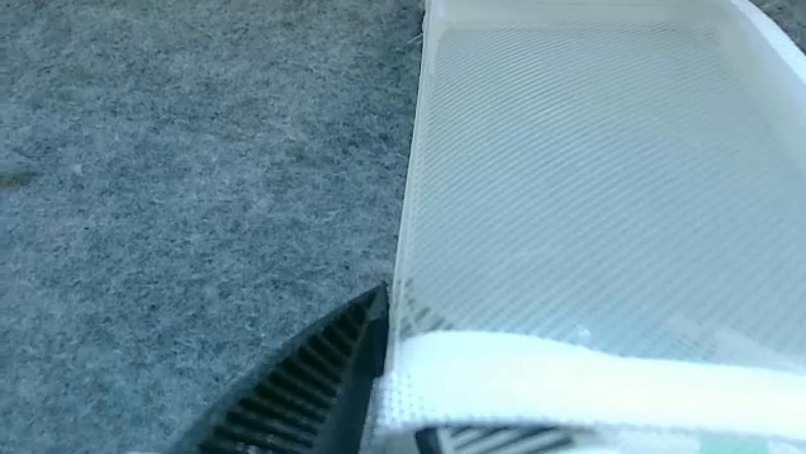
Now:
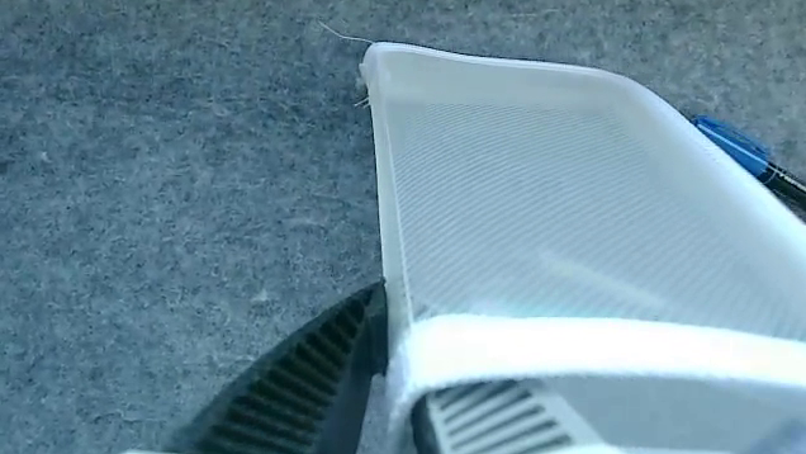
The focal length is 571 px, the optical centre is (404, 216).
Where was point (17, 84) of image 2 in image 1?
[74, 95]
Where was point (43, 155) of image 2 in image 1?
[77, 168]
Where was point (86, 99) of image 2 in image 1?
[144, 114]
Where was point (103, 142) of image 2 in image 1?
[150, 159]
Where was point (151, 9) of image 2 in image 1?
[238, 33]
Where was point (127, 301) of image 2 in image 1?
[124, 353]
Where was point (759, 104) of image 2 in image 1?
out of view
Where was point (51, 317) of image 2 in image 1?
[21, 366]
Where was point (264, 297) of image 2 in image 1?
hidden
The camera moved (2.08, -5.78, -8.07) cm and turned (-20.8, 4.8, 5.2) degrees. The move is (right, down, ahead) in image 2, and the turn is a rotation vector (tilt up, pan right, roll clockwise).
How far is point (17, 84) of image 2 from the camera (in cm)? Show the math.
In image 1: (74, 95)
Lens distortion: small
With the camera's turn undone = (74, 95) rotated by (20.8, -4.8, -5.2) degrees = (-76, -125)
Parallax in y = -125 − 84 = -209 px
Pixels from centre = -125 − 216 = -341 px
Depth = (focal length × move down − pixels from centre × move ahead) / parallax = (571 × (-5.78) − (-341) × (-8.07)) / (-209) = (-3300.38 − 2751.87) / (-209) = -6052.25 / (-209) = 29.0 cm
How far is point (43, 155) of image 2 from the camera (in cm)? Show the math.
In image 1: (77, 168)
Lens distortion: small
With the camera's turn undone = (77, 168) rotated by (20.8, -4.8, -5.2) degrees = (-41, -28)
Parallax in y = -28 − 155 = -183 px
Pixels from centre = -28 − 216 = -244 px
Depth = (focal length × move down − pixels from centre × move ahead) / parallax = (571 × (-5.78) − (-244) × (-8.07)) / (-183) = (-3300.38 − 1969.08) / (-183) = -5269.46 / (-183) = 28.8 cm
